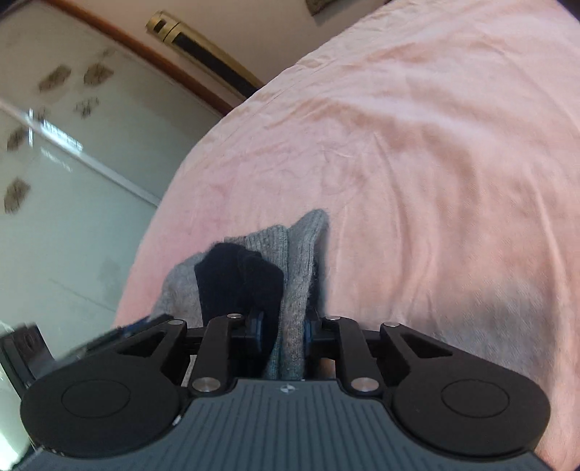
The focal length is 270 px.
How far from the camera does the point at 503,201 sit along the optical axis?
97 mm

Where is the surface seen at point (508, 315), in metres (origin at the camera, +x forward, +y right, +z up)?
(0.078, 0.087, -0.028)

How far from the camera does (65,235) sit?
0.691m

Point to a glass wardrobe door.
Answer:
(54, 181)

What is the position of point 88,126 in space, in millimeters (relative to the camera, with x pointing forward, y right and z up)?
(832, -823, 494)

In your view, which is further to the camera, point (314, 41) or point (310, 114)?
point (314, 41)

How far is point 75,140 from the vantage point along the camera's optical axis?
2.555 feet

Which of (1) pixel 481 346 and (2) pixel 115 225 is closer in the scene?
(1) pixel 481 346

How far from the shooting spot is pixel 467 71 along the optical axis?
0.461 feet

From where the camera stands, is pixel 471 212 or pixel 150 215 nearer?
pixel 471 212

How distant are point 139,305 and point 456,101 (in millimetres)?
533

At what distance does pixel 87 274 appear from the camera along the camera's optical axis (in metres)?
0.729

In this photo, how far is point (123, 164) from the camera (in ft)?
3.035

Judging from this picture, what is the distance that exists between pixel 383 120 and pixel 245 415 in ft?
0.709

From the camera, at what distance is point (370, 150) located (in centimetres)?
19.0

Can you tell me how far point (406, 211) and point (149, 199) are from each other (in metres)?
1.035

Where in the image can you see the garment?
(290,290)

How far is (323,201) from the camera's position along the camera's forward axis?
205mm

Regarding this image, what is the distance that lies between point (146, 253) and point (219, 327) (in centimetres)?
57.0
